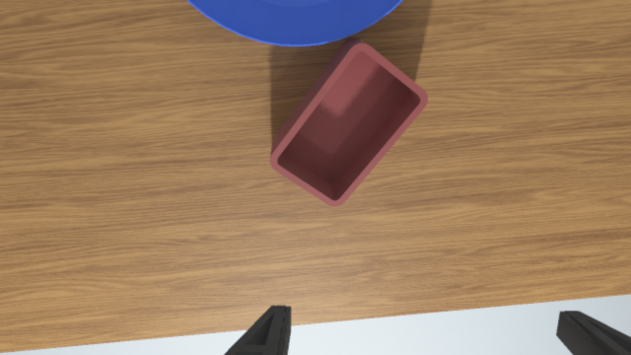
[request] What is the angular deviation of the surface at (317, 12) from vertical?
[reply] 52°
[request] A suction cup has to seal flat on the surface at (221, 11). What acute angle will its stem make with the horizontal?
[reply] 48°
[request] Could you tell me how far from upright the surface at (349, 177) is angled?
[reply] 1°
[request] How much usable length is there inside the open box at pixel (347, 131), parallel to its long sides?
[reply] 13.0cm
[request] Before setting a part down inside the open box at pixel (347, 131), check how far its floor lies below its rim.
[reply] 4.2cm
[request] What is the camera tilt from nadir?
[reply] 24°
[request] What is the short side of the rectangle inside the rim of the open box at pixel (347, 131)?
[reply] 7.5cm
